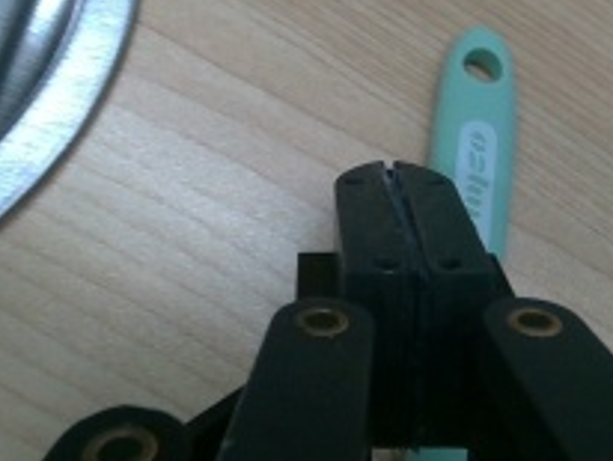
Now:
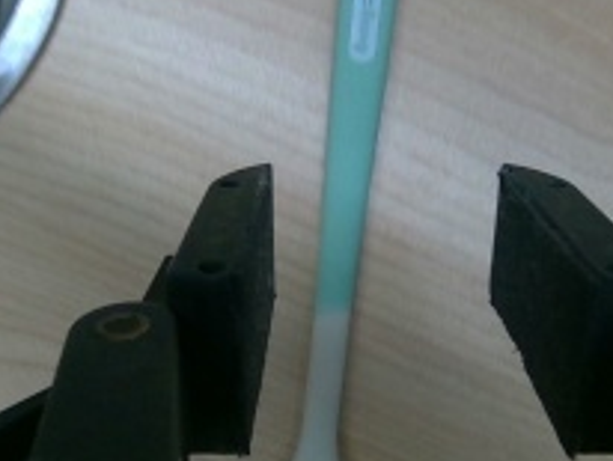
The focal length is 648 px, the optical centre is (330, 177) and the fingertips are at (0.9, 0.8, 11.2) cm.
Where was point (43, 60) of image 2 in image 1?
[45, 193]
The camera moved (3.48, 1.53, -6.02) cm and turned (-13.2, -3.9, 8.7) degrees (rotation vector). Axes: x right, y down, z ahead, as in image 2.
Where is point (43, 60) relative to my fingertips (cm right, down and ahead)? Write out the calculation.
Match in image 1: (45, 193)
Lens distortion: small
Corrected for the turn = (45, 193) rotated by (13.2, 3.9, -8.7) degrees = (87, 84)
Shift in x = 87 - 43 = 44 px
Pixels from centre = 87 - 330 = -243 px
Depth = (focal length · move right - pixels from centre · move ahead) / shift = (648 · 3.48 - (-243) · (-6.02)) / 44 = (2255.04 - 1462.86) / 44 = 792.18 / 44 = 18.0 cm
Right of the camera = (x - centre x) · depth / focal length = (43 - 330) · 18.0 / 648 = -8.0 cm
Down from the camera = (y - centre y) · depth / focal length = (60 - 177) · 18.0 / 648 = -3.2 cm
From the fingertips = (right, down, depth) - fingertips = (-8.0, -3.2, 18.0) - (0.9, 0.8, 11.2) = (-8.9, -4.0, 6.8) cm
Between the fingers? no
